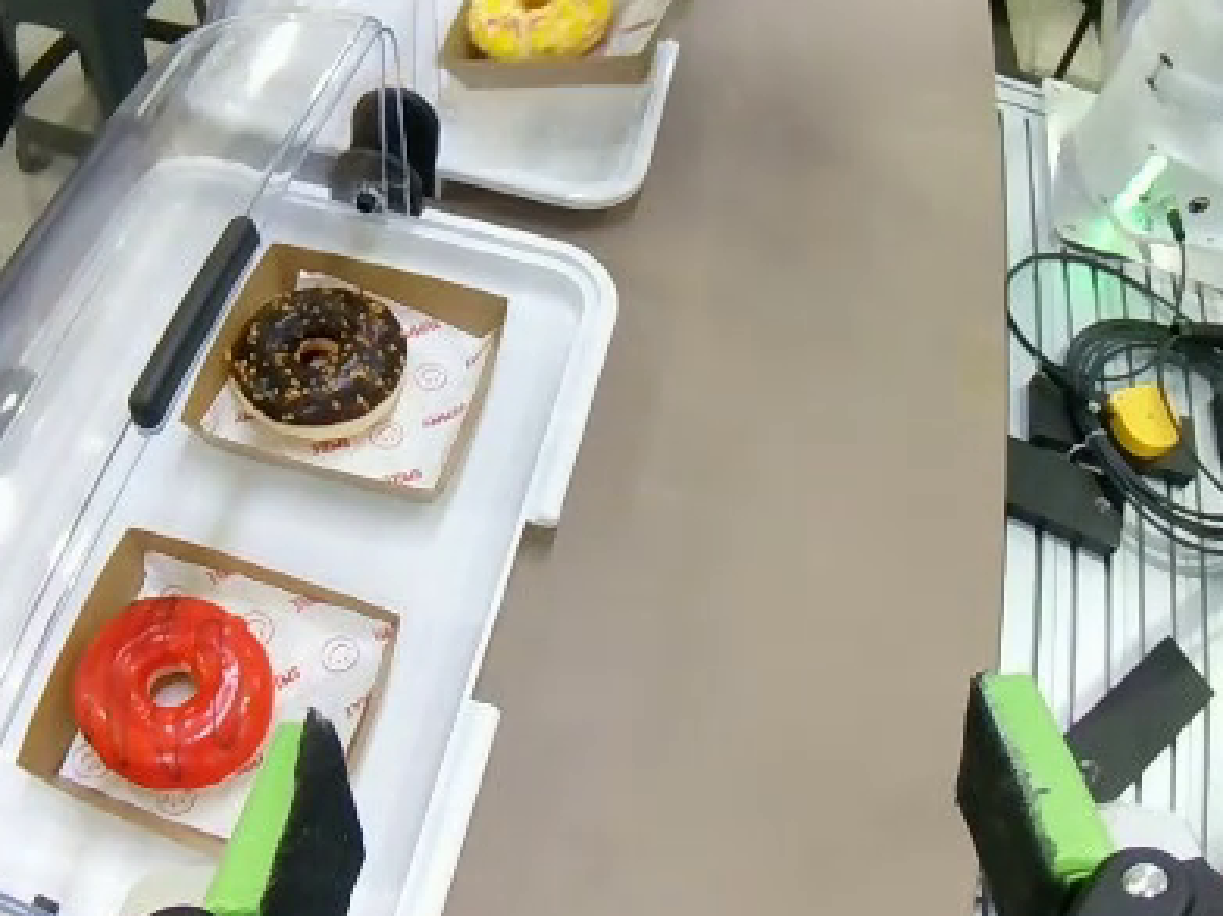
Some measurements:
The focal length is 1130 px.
> how wide would u say the chocolate donut seen at <317, 361> is
Answer in centimeters.
9.2 centimeters
> Now find how far the cardboard box seen at <51, 726> is from the chocolate donut seen at <317, 361>. Answer in centimeters.
23.4 centimeters
> Of the two, the cardboard box seen at <51, 726> and the chocolate donut seen at <317, 361>, which is closest to the camera?
the cardboard box
